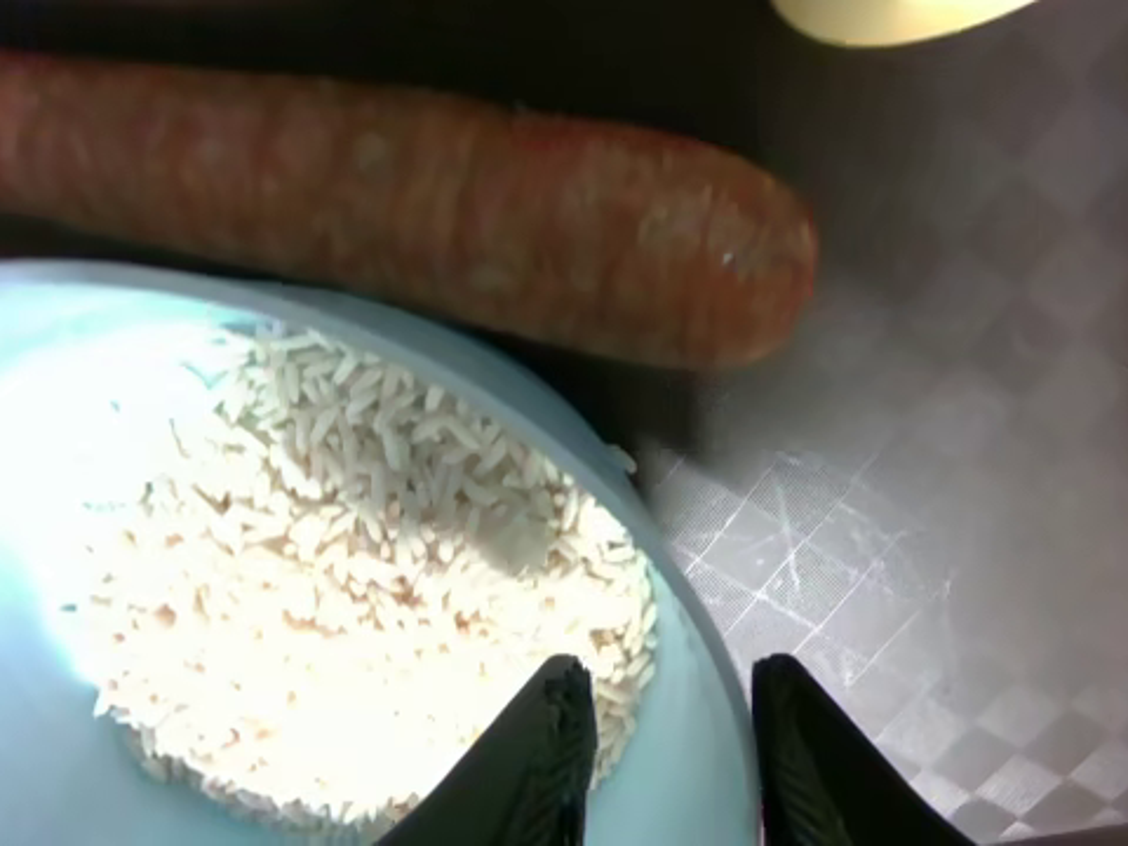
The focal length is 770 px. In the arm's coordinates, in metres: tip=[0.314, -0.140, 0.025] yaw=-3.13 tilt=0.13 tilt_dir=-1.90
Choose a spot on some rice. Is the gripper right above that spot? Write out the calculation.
Rice: at (353, 560)
Going straight down, the gripper lands at: (651, 596)
Offset right in the image ≈ -0.045 m
Offset up in the image ≈ 0.006 m
Image right, in the arm's axes = (cos(yaw), sin(yaw)) = (cos(-3.13), sin(-3.13)) = (-1.000, -0.012)
Image up, in the arm's axes = (-sin(yaw), cos(yaw)) = (0.012, -1.000)
Move = offset right × image right + offset up × image up = -0.045 × (-1.000, -0.012) + 0.006 × (0.012, -1.000) = (0.045, -0.005) m
Goal = tip + move = (0.314, -0.140) + (0.045, -0.005) = (0.359, -0.145) m
Distance to move = √(0.045² + (-0.005)²) = 0.045 m
Lined up (within 0.02 m)? 0.045 ≥ 0.02, so no
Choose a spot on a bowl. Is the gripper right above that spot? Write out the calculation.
Bowl: at (34, 332)
Going straight down, the gripper lands at: (651, 596)
Offset right in the image ≈ -0.082 m
Offset up in the image ≈ 0.041 m
Image right, in the arm's axes = (cos(yaw), sin(yaw)) = (cos(-3.13), sin(-3.13)) = (-1.000, -0.012)
Image up, in the arm's axes = (-sin(yaw), cos(yaw)) = (0.012, -1.000)
Move = offset right × image right + offset up × image up = -0.082 × (-1.000, -0.012) + 0.041 × (0.012, -1.000) = (0.082, -0.040) m
Goal = tip + move = (0.314, -0.140) + (0.082, -0.040) = (0.396, -0.180) m
Distance to move = √(0.082² + (-0.040)²) = 0.091 m
Lined up (within 0.02 m)? 0.091 ≥ 0.02, so no
